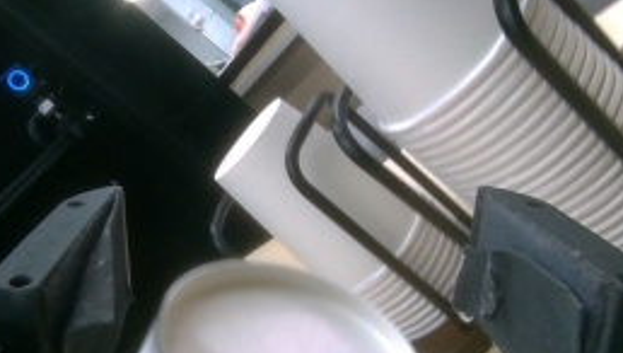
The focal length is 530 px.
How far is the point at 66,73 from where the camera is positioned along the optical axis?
1.43m

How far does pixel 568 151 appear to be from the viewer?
0.19 m

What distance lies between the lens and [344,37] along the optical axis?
18.8 centimetres

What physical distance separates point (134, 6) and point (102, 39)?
0.14 metres

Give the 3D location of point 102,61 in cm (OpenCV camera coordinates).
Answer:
(-60.8, -33.4, 147.0)

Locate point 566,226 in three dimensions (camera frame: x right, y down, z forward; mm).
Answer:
(39, 8, 85)

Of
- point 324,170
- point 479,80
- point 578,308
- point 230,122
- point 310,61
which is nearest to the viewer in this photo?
point 578,308

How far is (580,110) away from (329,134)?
119 mm

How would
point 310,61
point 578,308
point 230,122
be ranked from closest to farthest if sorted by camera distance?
point 578,308 → point 230,122 → point 310,61

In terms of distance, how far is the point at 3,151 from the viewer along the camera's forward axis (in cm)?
137.7

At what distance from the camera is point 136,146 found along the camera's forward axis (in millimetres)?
1580

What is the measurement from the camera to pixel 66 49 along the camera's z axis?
139.2cm

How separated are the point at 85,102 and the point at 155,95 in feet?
0.68

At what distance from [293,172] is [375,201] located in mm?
49

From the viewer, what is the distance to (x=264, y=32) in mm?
1396

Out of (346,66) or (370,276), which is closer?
(346,66)

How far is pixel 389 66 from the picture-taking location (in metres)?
0.19

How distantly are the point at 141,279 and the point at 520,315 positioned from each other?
5.162ft

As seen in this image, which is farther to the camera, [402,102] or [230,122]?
[230,122]

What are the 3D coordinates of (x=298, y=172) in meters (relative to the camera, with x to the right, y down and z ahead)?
(-0.006, -0.002, 0.228)

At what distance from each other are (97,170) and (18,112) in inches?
10.90

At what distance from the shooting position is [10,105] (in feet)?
4.62

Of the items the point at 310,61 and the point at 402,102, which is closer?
the point at 402,102
